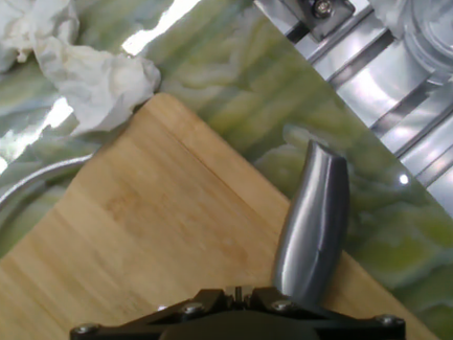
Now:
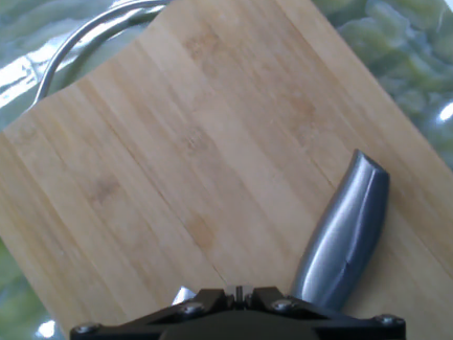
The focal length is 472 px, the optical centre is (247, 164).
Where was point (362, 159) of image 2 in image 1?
hidden
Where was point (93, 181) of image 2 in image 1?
out of view
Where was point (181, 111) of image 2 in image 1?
[112, 278]
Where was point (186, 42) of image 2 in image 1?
[106, 204]
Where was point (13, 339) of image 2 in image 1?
out of view
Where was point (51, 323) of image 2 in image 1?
out of view
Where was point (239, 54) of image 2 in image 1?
[162, 209]
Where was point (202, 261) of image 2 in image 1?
out of view
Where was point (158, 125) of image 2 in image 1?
[90, 296]
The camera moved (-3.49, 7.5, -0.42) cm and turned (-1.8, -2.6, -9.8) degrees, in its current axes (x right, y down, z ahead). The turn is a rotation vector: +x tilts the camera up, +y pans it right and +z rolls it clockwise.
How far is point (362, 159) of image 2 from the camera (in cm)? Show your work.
In image 1: hidden, so can't triangulate
Depth by eye ≈ 25.3 cm
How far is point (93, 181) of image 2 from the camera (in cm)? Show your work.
In image 1: out of view, so can't triangulate
Depth by eye ≈ 28.3 cm
